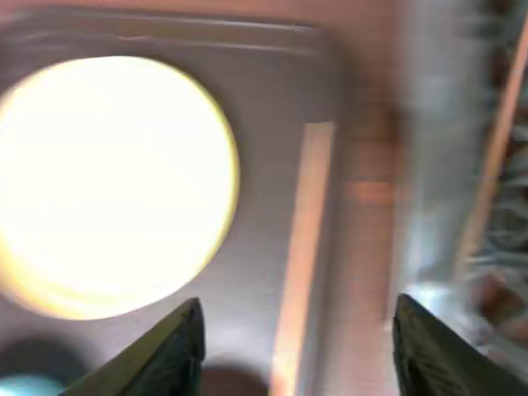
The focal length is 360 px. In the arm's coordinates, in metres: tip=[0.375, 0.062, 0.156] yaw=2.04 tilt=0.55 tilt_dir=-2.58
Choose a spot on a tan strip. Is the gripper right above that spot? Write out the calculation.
Tan strip: at (312, 177)
Going straight down, the gripper lands at: (305, 271)
Error right in the image ≈ 0.005 m
Error up in the image ≈ 0.068 m
Image right, in the arm's axes = (cos(yaw), sin(yaw)) = (cos(2.04), sin(2.04)) = (-0.452, 0.892)
Image up, in the arm's axes = (-sin(yaw), cos(yaw)) = (-0.892, -0.452)
Move = error right × image right + error up × image up = 0.005 × (-0.452, 0.892) + 0.068 × (-0.892, -0.452) = (-0.063, -0.026) m
Target = tip + move = (0.375, 0.062) + (-0.063, -0.026) = (0.312, 0.036) m
Length of the move = √((-0.063)² + (-0.026)²) = 0.068 m
Lined up (within 0.02 m)? 0.068 ≥ 0.02, so no
